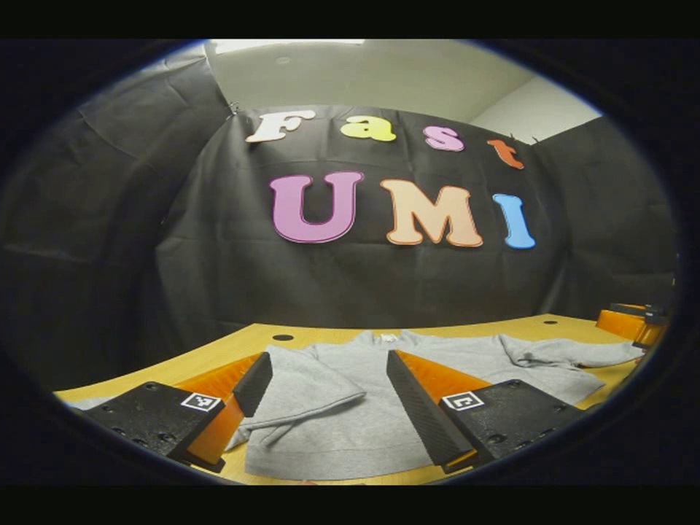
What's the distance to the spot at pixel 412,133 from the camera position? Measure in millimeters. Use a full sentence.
Seen from the camera, the spot at pixel 412,133 lies at a depth of 776 mm.
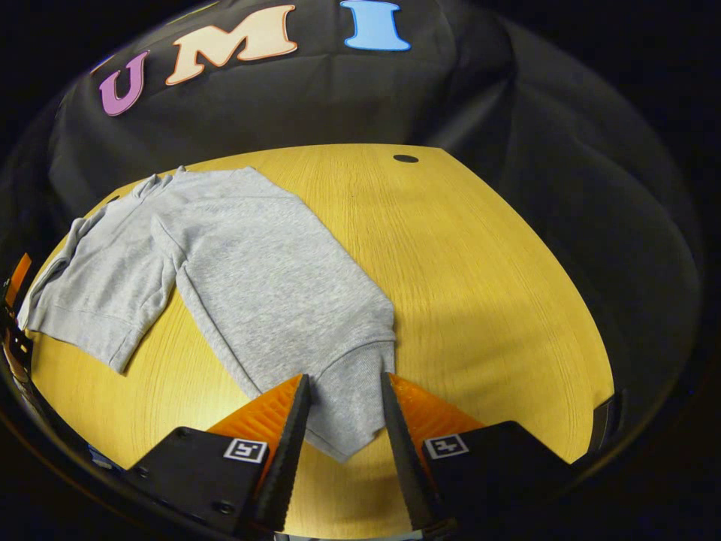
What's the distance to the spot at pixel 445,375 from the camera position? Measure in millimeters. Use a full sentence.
Seen from the camera, the spot at pixel 445,375 lies at a depth of 153 mm.
